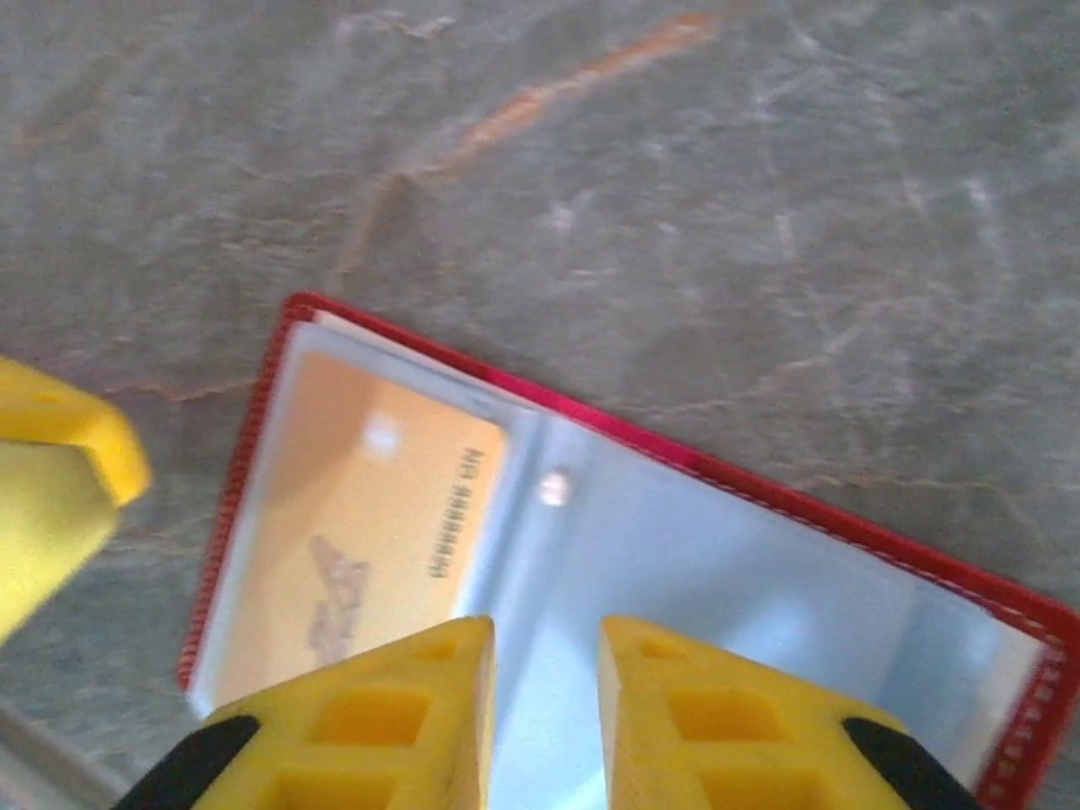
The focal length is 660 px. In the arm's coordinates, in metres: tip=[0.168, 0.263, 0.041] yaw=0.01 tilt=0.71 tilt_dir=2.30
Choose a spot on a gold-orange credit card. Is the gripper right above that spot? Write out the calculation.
Gold-orange credit card: at (368, 510)
Spot straight below the gripper: (613, 611)
Offset right in the image ≈ -0.048 m
Offset up in the image ≈ 0.015 m
Image right, in the arm's axes = (cos(yaw), sin(yaw)) = (cos(0.01), sin(0.01)) = (1.000, 0.010)
Image up, in the arm's axes = (-sin(yaw), cos(yaw)) = (-0.010, 1.000)
Move = offset right · image right + offset up · image up = -0.048 · (1.000, 0.010) + 0.015 · (-0.010, 1.000) = (-0.048, 0.015) m
Target = tip + move = (0.168, 0.263) + (-0.048, 0.015) = (0.120, 0.278) m
Distance to move = √((-0.048)² + 0.015²) = 0.050 m
Lined up (within 0.02 m)? 0.050 ≥ 0.02, so no
